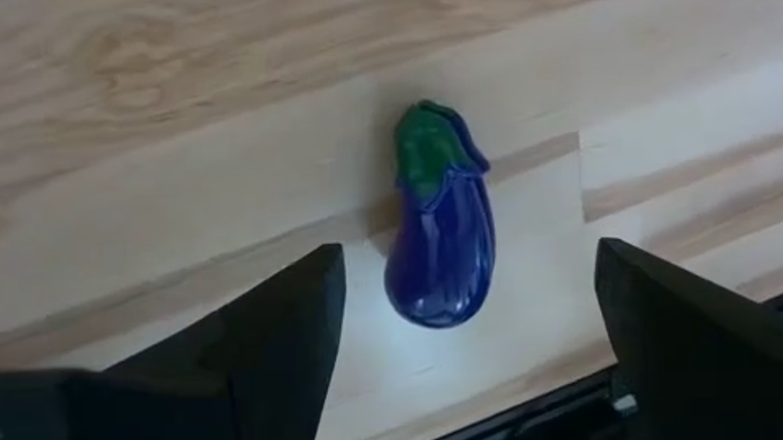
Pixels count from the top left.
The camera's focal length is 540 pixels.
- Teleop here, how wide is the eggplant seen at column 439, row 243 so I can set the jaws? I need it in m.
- 0.030 metres
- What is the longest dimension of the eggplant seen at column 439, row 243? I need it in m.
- 0.072 metres
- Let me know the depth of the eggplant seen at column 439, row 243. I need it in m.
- 0.162 metres
